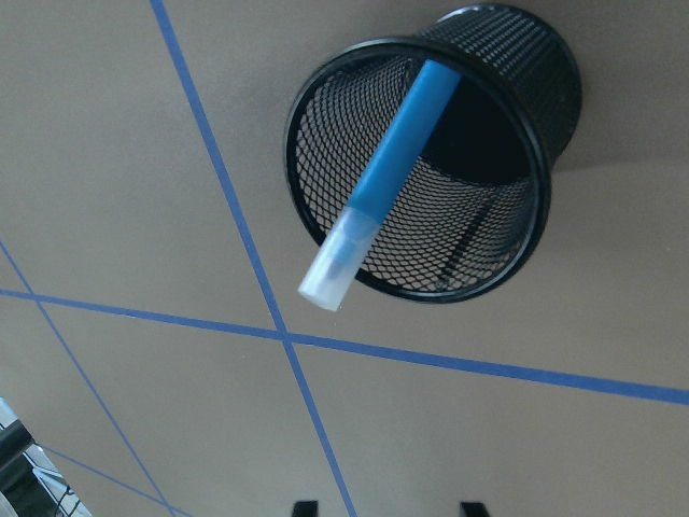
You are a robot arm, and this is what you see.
Input: Find the depth of the blue pen at pixel [383, 184]. Report lengths in millimetres. Write numbers in words.
Output: One hundred eighty-one millimetres.
Input: What's the range from the camera to point [84, 489]? Report lengths in millimetres. Write numbers in words.
Output: One thousand two millimetres.
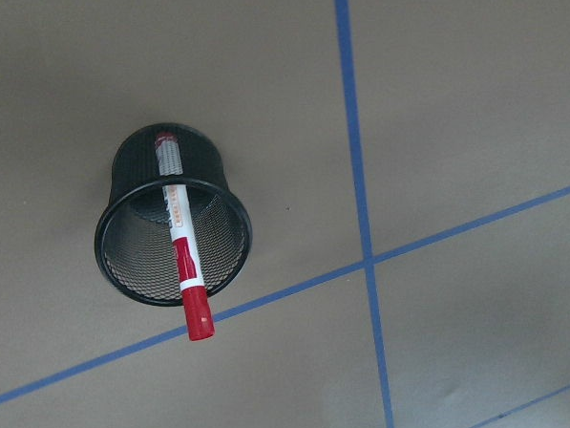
Input: Find the depth of the red pen at pixel [181, 254]. Report lengths in millimetres. Write numbers in words.
Output: Two hundred fifty-one millimetres.
Input: What's the range from the camera to point [316, 346]? Report lengths in millimetres. Write numbers in words.
Output: Four hundred ninety-six millimetres.
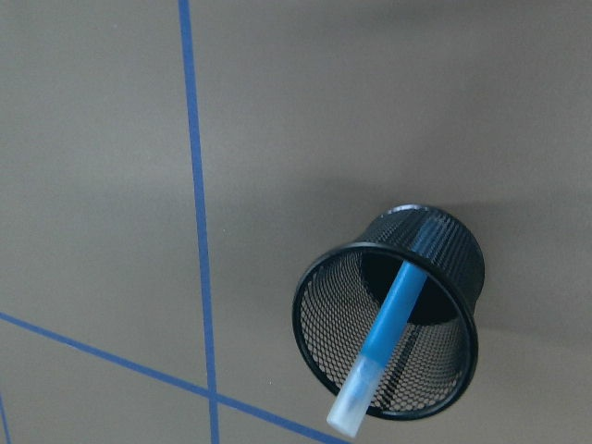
Input: Find the depth of point [237, 381]. Report lengths in millimetres. Write numbers in words.
Output: Three hundred ninety-two millimetres.
Input: What's the range from the camera to point [52, 210]? Report lengths in millimetres. Write numbers in words.
Output: Four hundred seventy-three millimetres.
